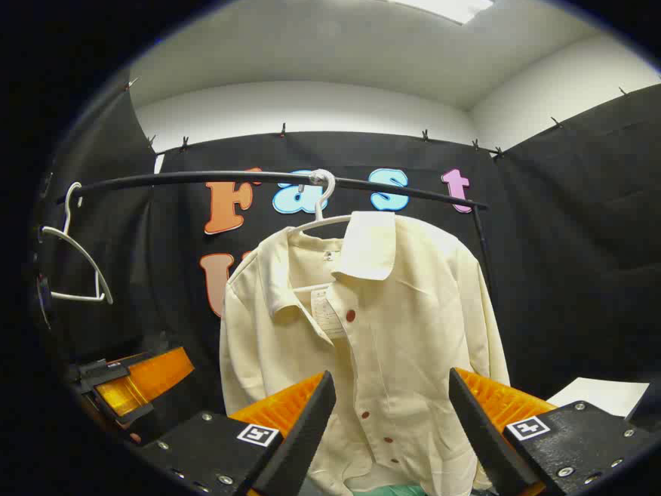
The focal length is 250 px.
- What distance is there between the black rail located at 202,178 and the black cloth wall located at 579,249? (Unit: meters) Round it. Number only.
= 1.46
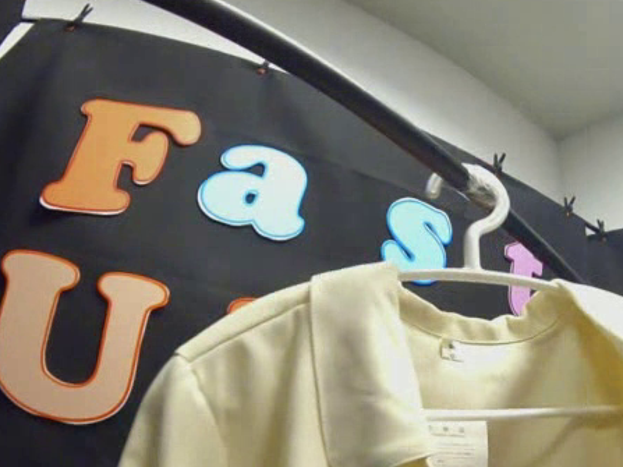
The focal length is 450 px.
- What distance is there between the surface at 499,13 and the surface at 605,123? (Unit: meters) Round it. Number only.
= 0.98
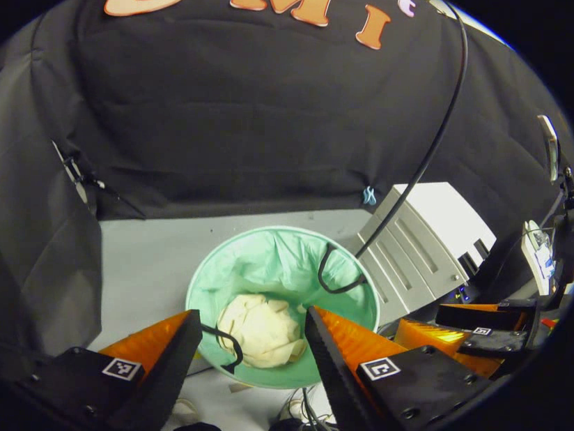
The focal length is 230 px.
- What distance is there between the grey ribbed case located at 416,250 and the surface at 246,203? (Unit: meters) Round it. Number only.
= 0.80
